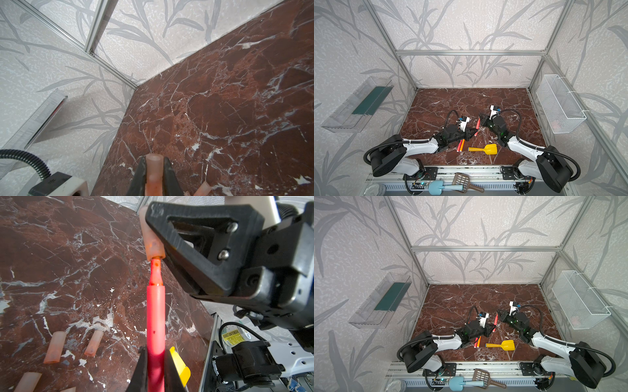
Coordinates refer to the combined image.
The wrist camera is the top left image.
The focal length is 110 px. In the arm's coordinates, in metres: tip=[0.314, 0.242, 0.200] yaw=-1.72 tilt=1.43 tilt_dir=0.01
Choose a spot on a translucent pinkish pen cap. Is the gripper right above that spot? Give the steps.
Translucent pinkish pen cap: at (154, 171)
Going straight down, the gripper lands at: (151, 161)
Error right in the picture: about 0.013 m
Error up in the picture: about -0.012 m
Picture right, in the arm's axes = (cos(yaw), sin(yaw)) = (cos(-1.72), sin(-1.72)) = (-0.149, -0.989)
Picture up, in the arm's axes = (-sin(yaw), cos(yaw)) = (0.989, -0.149)
Move = error right * picture right + error up * picture up = 0.013 * (-0.149, -0.989) + (-0.012) * (0.989, -0.149) = (-0.014, -0.011) m
New position = tip + move = (0.314, 0.242) + (-0.014, -0.011) = (0.300, 0.231) m
Length of the move = sqrt((-0.014)^2 + (-0.011)^2) = 0.018 m
Lined up (within 0.02 m)? 0.018 < 0.02, so yes
